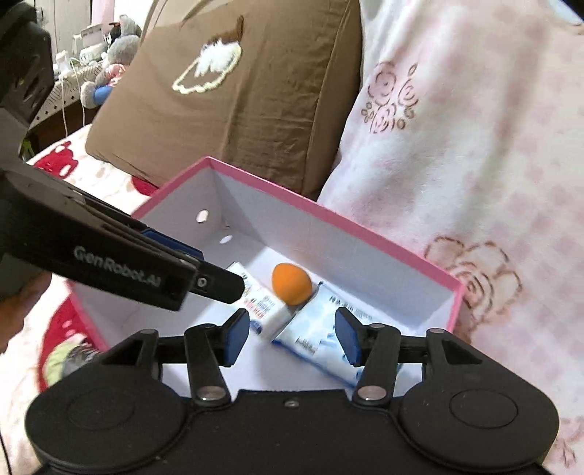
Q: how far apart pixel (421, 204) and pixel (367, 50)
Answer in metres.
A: around 0.176 m
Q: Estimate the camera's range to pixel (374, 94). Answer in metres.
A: around 0.209 m
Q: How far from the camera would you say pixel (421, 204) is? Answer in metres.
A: around 0.208 m
